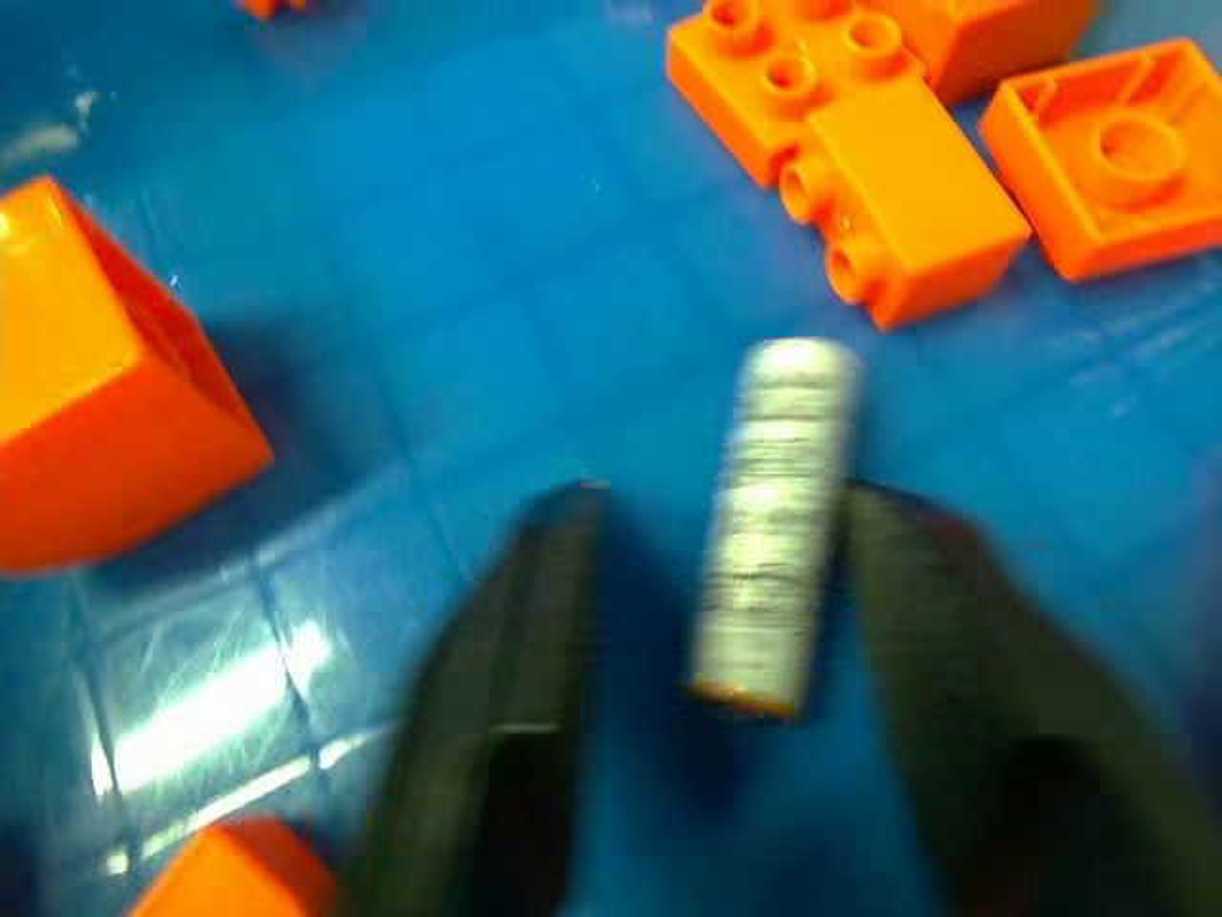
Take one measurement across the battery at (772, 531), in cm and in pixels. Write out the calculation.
Physical span: about 5.2 cm
Endpoints: (742, 709), (807, 336)
Span in pixels = sqrt((807 - 742)^2 + (709 - 336)^2) = 379 px
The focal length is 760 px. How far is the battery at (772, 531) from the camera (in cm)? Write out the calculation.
Distance from the camera = focal length * physical span / span in pixels = 760 * 5.2 / 379 = 10.4 cm
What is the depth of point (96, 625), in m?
0.107
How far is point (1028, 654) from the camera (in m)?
0.067
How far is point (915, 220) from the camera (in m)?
0.107
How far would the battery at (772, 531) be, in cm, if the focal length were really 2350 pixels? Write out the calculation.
Distance from the camera = focal length * physical span / span in pixels = 2350 * 5.2 / 379 = 32.2 cm
